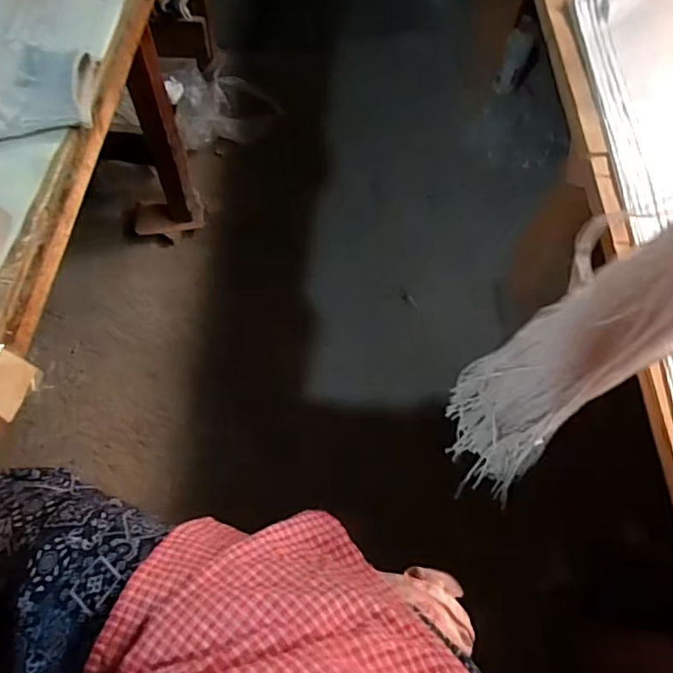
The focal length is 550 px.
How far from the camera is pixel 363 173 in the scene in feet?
4.239

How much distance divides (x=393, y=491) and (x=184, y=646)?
743 millimetres

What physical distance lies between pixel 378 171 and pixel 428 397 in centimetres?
57.3

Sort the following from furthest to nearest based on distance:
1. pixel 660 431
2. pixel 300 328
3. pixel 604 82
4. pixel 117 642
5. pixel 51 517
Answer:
pixel 300 328, pixel 604 82, pixel 660 431, pixel 51 517, pixel 117 642

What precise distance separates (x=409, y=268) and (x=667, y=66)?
57.5 cm

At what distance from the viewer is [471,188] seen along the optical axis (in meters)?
1.268

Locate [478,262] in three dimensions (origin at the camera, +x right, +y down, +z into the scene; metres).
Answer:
(0.295, -0.159, 1.177)

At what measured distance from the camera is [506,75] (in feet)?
4.453

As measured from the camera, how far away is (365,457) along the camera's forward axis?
1093mm

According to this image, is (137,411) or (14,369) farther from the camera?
(137,411)

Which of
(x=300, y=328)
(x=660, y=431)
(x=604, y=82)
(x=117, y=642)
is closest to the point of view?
(x=117, y=642)

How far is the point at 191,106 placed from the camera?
4.017 ft

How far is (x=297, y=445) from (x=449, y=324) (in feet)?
1.284

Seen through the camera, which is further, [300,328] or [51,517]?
[300,328]

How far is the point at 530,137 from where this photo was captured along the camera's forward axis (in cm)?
140.9

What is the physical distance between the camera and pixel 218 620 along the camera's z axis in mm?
368

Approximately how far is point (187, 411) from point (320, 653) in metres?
0.801

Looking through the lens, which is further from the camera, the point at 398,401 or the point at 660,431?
the point at 398,401

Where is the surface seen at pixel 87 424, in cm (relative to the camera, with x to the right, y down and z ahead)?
(-49.5, 17.4, 106.2)

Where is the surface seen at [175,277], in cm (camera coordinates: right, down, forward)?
(-35.8, -13.3, 117.4)

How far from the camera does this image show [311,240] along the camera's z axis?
1.228 metres

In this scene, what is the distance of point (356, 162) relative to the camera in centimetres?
130.5

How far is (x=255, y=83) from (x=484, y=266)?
0.773 m
